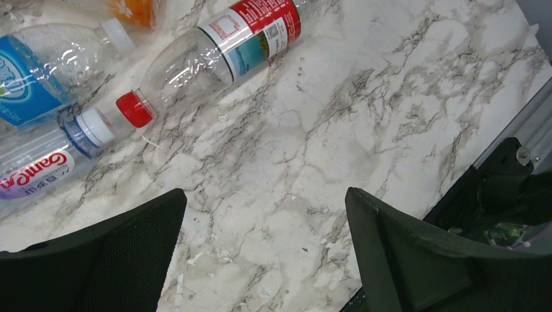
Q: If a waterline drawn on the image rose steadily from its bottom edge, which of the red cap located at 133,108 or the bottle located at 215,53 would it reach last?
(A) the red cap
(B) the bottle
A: (B)
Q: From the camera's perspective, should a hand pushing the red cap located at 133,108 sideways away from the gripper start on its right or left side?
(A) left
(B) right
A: (B)
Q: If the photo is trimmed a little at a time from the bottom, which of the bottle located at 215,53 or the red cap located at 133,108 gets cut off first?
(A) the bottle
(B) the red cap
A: (B)
